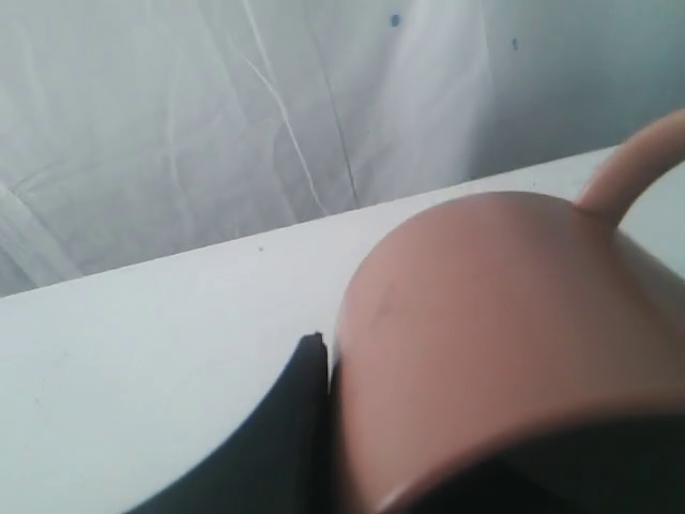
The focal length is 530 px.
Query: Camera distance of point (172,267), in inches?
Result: The camera is 21.0 inches from point (172,267).
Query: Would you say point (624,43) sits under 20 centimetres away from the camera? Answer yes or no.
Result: no
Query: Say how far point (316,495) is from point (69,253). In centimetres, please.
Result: Roughly 68.5 centimetres.
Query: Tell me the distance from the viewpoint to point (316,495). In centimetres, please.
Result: 6.5 centimetres.
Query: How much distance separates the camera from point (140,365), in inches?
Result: Maybe 17.3 inches.
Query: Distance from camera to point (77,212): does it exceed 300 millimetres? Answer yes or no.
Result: yes
